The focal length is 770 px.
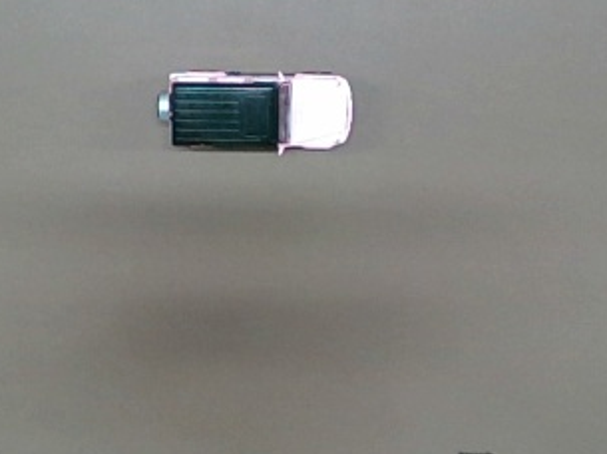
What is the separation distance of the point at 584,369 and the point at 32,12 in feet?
1.600

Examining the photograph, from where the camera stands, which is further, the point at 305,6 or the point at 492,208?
the point at 492,208

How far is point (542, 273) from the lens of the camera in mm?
586

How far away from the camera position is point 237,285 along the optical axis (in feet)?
1.912

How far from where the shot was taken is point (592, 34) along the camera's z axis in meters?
0.538

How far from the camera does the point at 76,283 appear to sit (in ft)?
1.898

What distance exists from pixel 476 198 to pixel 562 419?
0.193 meters

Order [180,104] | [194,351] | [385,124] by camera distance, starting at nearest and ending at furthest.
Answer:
[180,104] < [385,124] < [194,351]

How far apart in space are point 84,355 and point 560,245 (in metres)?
0.369

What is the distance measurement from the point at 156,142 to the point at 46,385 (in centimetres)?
21.1

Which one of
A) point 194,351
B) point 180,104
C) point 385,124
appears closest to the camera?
point 180,104

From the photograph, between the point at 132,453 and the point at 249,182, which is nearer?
the point at 249,182

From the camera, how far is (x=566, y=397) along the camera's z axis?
0.613 meters

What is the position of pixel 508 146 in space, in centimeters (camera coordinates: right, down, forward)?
(14.8, -5.9, 55.9)

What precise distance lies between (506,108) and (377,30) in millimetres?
109

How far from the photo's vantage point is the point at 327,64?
53.9 cm

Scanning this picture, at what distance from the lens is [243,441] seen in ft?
2.019

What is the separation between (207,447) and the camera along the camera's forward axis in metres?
0.616

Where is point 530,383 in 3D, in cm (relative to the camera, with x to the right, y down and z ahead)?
(17.5, 12.0, 60.9)

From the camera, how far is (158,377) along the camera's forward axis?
600 millimetres

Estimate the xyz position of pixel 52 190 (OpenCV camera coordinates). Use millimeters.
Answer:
(-184, -27, 559)

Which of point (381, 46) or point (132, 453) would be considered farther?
point (132, 453)

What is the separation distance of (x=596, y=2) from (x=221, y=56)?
0.864ft
